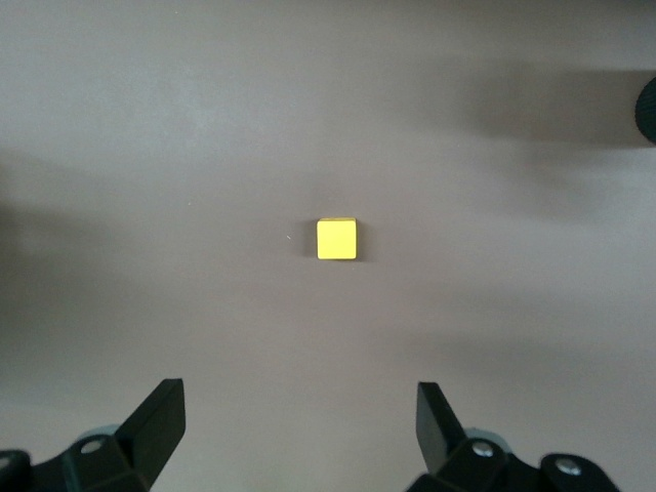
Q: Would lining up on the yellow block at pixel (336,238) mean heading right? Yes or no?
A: yes
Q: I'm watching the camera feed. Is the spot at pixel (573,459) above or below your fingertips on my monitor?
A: below
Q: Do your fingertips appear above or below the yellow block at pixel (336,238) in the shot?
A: below
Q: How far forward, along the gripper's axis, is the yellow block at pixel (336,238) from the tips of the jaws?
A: 35.4 centimeters
